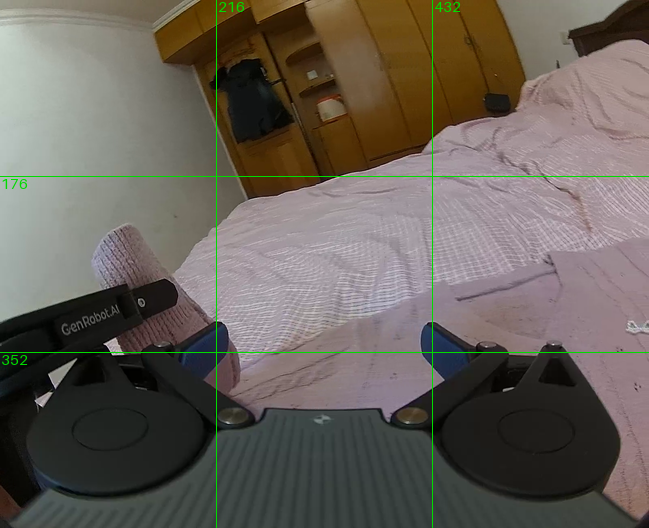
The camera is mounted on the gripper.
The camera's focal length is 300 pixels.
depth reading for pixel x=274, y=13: 6.9 ft.
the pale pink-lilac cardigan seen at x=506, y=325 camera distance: 0.9 ft.
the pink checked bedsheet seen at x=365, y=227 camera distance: 2.2 ft.
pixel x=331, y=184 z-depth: 4.2 ft.
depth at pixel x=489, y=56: 6.4 ft.
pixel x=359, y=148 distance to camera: 8.6 ft.
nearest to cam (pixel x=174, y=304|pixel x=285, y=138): Pixel x=174, y=304.
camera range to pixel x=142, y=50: 7.0 ft.
